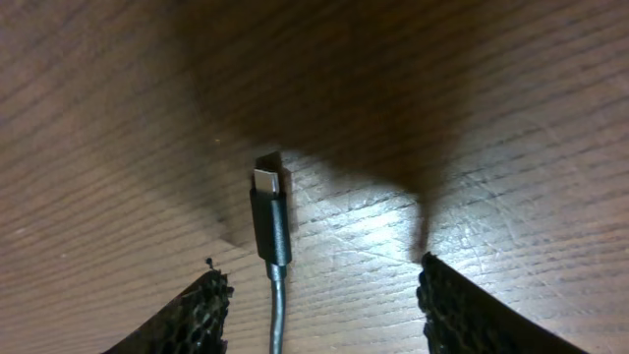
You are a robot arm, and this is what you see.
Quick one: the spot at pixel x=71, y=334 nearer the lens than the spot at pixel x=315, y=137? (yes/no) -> no
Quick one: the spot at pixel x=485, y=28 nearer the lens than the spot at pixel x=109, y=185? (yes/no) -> yes
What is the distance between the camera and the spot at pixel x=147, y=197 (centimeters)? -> 10.4cm
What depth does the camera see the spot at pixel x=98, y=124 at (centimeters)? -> 9.3cm
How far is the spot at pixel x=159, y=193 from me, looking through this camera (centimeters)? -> 10.2cm
